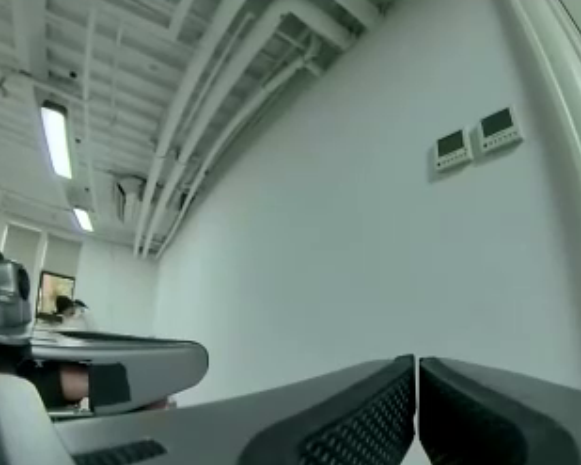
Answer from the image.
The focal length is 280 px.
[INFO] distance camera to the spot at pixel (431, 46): 68 centimeters.
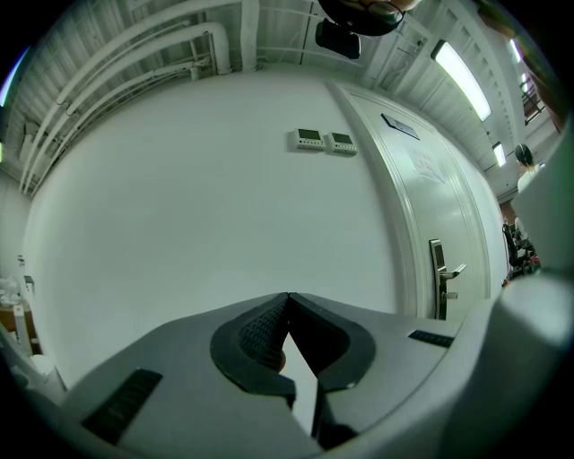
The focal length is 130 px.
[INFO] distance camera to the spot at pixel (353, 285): 27 centimeters.
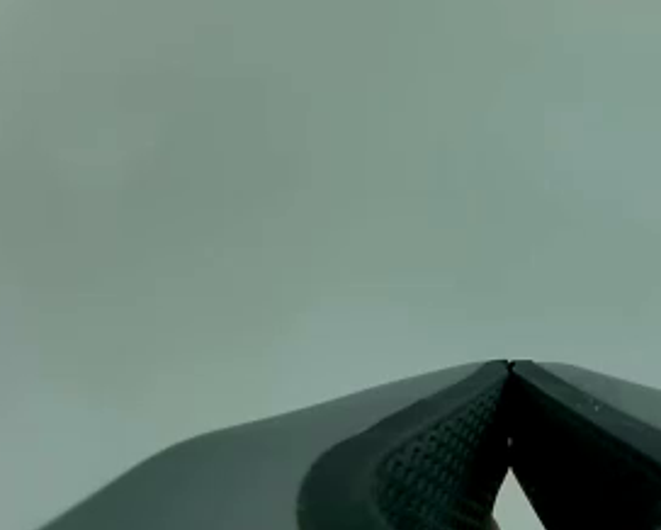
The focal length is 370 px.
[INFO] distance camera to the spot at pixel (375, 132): 29 centimeters.
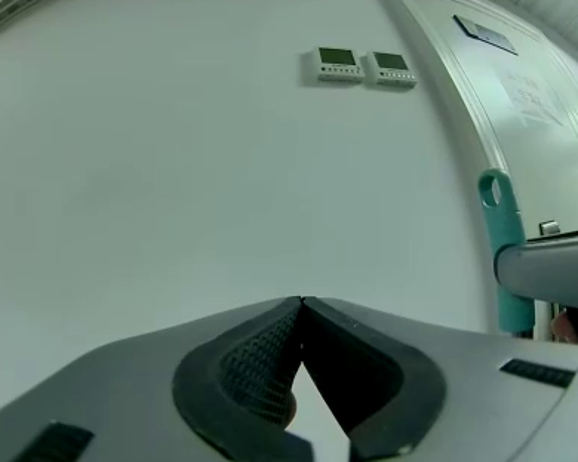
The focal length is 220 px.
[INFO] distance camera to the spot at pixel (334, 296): 28 centimeters.
